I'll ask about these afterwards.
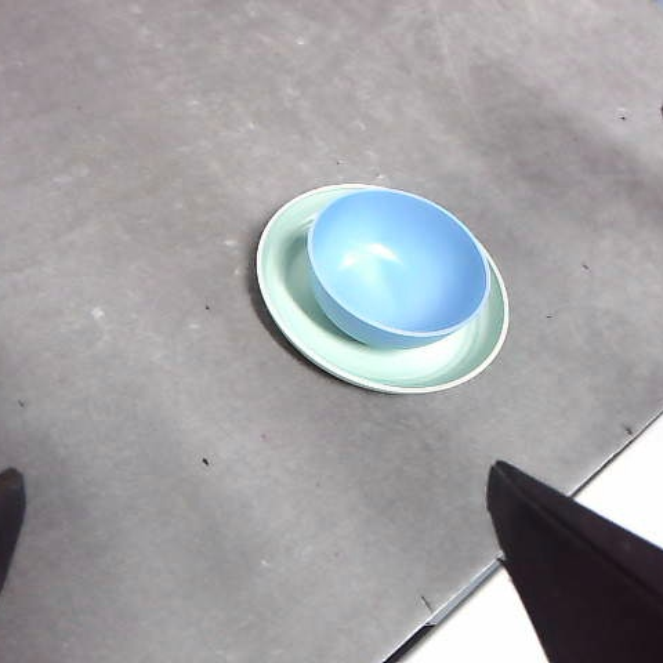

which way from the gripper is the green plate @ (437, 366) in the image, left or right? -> right
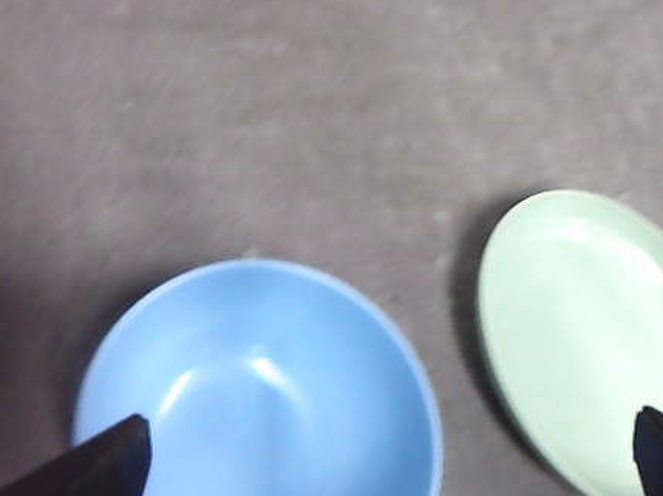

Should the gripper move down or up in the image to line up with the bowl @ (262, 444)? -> down
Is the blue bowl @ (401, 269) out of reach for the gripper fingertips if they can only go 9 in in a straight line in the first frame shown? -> yes
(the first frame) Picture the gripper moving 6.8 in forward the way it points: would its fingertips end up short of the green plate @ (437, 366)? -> yes
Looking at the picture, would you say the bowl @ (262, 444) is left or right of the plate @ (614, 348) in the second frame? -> left
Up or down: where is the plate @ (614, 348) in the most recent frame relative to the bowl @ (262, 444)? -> up
